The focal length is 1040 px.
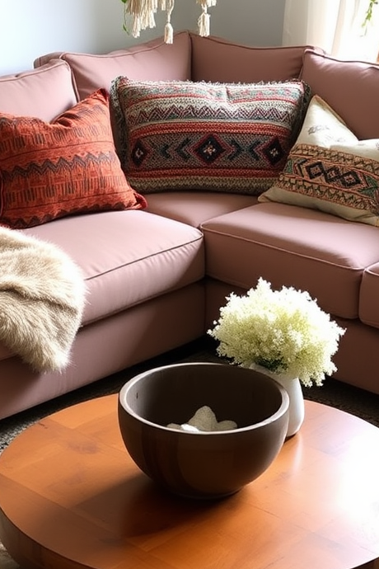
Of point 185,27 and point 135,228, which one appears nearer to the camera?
point 135,228

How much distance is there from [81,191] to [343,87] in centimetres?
101

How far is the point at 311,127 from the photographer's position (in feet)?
11.2

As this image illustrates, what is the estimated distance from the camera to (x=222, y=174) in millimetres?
3520

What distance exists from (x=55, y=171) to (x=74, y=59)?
0.63 m

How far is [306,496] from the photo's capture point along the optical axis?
6.59 ft

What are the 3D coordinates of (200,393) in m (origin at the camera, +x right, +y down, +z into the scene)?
(0.02, 0.22, 2.10)

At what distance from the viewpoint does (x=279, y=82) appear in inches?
147

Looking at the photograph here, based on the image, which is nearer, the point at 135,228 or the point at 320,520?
the point at 320,520

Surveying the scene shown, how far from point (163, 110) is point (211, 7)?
141cm

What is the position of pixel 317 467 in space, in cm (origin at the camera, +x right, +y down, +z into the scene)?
(25, 36, 211)

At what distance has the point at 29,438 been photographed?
2218 millimetres

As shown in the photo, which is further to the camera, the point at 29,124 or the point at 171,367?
the point at 29,124

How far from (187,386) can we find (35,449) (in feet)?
1.14

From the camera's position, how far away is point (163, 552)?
72.4 inches

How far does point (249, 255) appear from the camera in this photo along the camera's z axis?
3.10 m

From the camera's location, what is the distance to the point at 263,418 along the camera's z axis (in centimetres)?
204

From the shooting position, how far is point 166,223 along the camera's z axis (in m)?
3.22

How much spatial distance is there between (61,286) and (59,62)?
3.89ft

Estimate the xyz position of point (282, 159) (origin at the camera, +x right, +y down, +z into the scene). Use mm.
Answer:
(316, -426, 3540)

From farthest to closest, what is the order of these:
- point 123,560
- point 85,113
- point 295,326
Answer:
point 85,113 > point 295,326 > point 123,560

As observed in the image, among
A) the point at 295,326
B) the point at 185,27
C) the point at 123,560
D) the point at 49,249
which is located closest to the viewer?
the point at 123,560

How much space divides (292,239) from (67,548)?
4.71 ft
